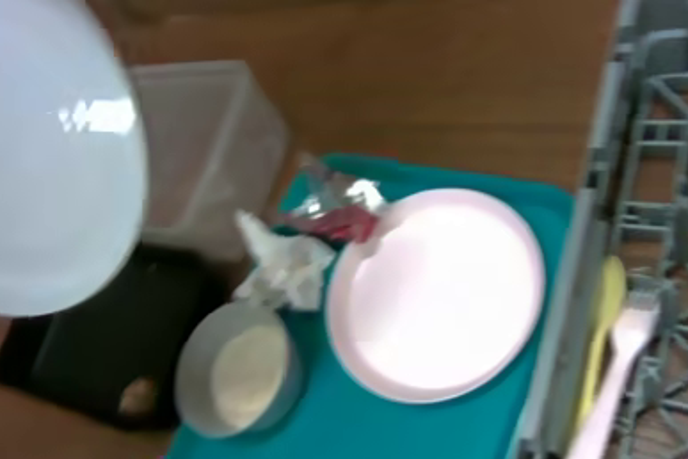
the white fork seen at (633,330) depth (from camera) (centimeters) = 38.3
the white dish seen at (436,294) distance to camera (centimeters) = 48.9
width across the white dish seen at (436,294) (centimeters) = 18.9
